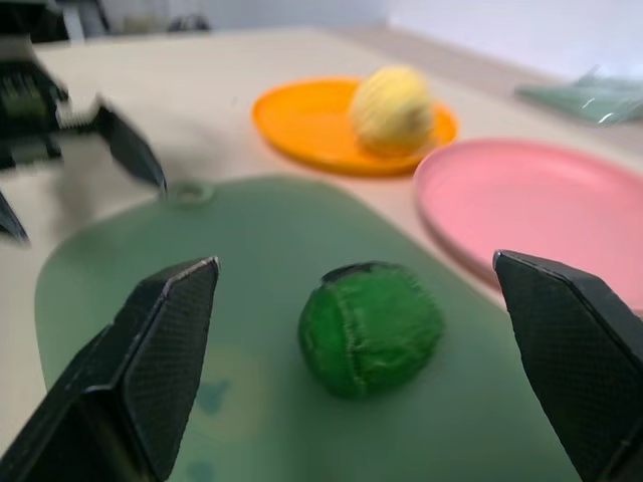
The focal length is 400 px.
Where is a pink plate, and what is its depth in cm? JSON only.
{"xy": [476, 190], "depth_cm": 31.3}
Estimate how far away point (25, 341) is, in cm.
19.0
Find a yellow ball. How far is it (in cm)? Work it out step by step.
Location: (392, 109)
Edges: (391, 66), (391, 155)
Apparent size = 155 - 66 = 89 px
Physical size ~ 7.2 cm
Distance = focal length * physical size / apparent size = 400 * 7.2 / 89 = 32.4 cm
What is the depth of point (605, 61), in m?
0.549
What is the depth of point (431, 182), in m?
0.318
